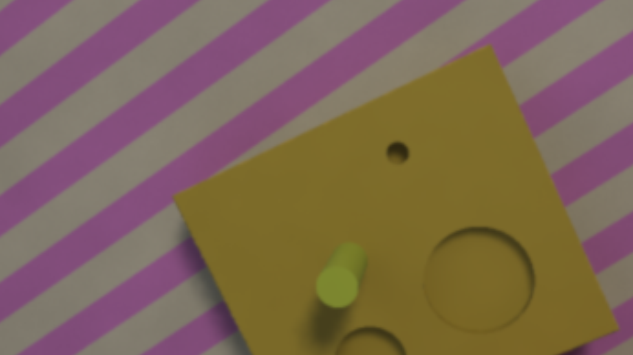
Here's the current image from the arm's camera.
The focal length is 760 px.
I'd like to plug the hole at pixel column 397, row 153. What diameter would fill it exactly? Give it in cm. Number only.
0.6
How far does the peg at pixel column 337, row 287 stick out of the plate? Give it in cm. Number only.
2.4
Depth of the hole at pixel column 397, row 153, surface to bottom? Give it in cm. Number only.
0.4
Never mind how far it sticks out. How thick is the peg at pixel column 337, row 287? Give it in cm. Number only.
0.9
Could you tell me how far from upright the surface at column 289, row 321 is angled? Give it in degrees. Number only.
90
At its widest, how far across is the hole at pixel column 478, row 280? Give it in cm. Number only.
2.7
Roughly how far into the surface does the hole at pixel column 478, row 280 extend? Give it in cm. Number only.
0.3
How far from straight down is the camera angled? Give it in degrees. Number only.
12
